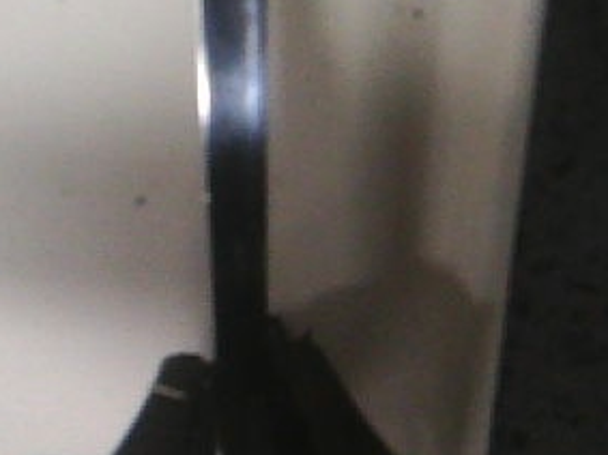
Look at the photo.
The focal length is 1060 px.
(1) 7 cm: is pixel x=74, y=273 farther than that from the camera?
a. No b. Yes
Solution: b
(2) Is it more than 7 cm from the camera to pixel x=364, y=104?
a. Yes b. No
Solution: a
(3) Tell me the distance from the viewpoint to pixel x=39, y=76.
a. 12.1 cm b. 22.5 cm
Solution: a
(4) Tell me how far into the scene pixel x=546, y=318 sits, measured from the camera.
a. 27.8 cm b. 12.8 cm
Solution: b
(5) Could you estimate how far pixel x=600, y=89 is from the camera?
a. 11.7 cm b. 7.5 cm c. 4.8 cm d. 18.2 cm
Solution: a
